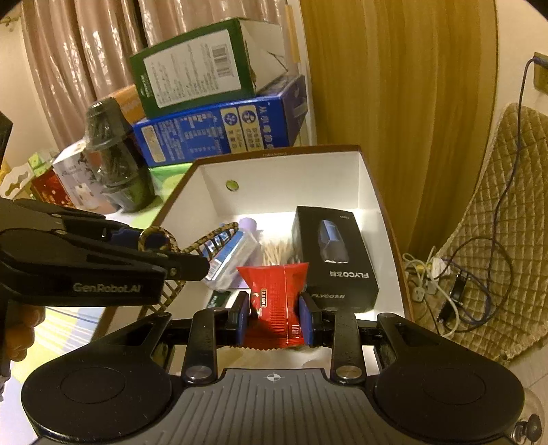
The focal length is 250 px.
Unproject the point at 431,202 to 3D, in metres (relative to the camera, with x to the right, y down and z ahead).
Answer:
(0.477, -0.104, 0.662)

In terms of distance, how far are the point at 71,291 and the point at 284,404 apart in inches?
3.53

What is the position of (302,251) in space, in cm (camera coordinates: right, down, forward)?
(3.3, 1.5, 27.9)

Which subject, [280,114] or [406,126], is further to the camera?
[406,126]

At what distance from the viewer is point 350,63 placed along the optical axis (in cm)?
43.3

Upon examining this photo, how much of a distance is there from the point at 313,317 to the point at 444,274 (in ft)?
2.197

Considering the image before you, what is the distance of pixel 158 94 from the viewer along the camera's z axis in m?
0.342

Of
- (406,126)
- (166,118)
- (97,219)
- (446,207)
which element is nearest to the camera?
(97,219)

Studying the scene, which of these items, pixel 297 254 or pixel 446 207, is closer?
pixel 297 254

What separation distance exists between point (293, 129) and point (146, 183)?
1.095 ft

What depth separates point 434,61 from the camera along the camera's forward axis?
0.390m

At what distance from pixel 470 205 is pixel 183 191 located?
687 millimetres

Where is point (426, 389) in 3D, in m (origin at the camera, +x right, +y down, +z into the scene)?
(0.037, 0.037, 0.045)

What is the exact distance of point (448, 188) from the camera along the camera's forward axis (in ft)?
2.046

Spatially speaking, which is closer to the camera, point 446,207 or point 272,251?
point 272,251

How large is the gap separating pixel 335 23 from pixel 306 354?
578 mm

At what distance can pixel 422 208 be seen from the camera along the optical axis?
67.9 centimetres

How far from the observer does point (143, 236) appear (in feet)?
0.619

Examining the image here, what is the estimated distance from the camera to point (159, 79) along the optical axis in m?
0.321

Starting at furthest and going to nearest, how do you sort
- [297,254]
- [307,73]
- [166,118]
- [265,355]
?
1. [307,73]
2. [166,118]
3. [297,254]
4. [265,355]

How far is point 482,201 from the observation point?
0.483m

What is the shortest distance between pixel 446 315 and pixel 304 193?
0.480 metres

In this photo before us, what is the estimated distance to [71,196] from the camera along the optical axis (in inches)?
20.04
